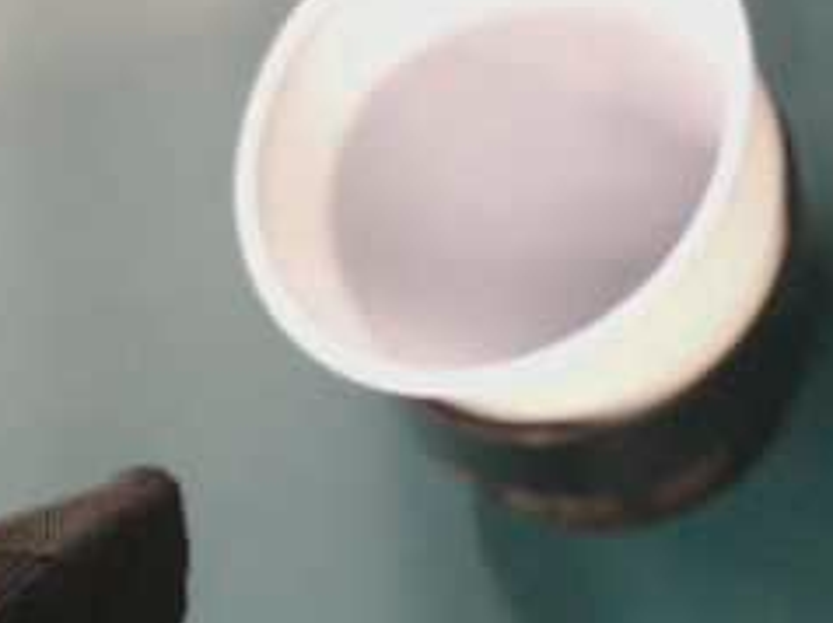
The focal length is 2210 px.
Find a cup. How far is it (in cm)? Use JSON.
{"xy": [519, 183], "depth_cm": 34.8}
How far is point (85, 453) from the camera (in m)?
0.389
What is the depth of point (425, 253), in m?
0.338
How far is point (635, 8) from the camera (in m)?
0.320
